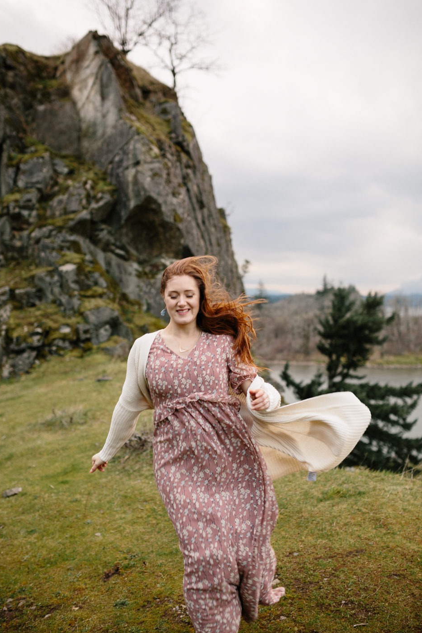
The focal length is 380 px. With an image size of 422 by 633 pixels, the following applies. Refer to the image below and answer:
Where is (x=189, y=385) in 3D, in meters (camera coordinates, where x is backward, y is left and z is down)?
(-2.51, 0.14, 0.46)

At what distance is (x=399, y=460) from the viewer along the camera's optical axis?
635 inches

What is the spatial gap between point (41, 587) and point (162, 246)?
1492cm

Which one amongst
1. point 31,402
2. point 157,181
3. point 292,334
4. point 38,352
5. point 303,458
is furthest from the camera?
point 292,334

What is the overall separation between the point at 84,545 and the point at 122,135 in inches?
671

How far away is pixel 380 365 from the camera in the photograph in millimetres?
46090

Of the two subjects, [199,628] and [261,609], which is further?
[261,609]

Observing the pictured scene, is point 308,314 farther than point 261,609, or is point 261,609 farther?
point 308,314

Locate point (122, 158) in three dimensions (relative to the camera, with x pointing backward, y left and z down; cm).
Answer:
(-1676, 388, -698)

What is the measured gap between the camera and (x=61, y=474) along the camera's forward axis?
18.4 feet

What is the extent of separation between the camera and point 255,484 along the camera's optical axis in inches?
99.4

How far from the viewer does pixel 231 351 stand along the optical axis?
276cm

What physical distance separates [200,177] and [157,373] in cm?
2118

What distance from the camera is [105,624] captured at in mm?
2845

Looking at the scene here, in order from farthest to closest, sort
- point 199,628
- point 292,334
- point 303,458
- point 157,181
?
point 292,334
point 157,181
point 303,458
point 199,628

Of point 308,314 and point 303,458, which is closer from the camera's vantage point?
point 303,458

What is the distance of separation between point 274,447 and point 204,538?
0.83 metres

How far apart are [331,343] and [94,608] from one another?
18.0m

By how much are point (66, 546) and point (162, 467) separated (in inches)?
93.3

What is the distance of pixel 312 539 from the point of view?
3588 millimetres

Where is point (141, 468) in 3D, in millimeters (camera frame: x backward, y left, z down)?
(-5569, 1034, 2267)

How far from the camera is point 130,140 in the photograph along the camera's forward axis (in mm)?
16769

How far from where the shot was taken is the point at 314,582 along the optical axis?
3.02m
